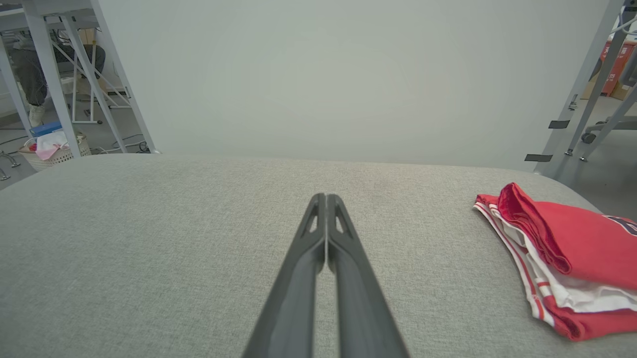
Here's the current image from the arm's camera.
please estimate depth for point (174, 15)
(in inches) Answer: It's roughly 23.7 inches from the lens.
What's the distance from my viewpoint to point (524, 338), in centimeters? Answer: That's 19.2 centimeters.
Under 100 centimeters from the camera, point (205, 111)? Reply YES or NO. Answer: YES.
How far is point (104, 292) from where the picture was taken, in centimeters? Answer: Its depth is about 24.0 centimeters.
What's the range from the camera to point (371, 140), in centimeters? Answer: The depth is 68.5 centimeters.
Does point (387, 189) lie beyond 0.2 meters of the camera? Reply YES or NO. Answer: YES.
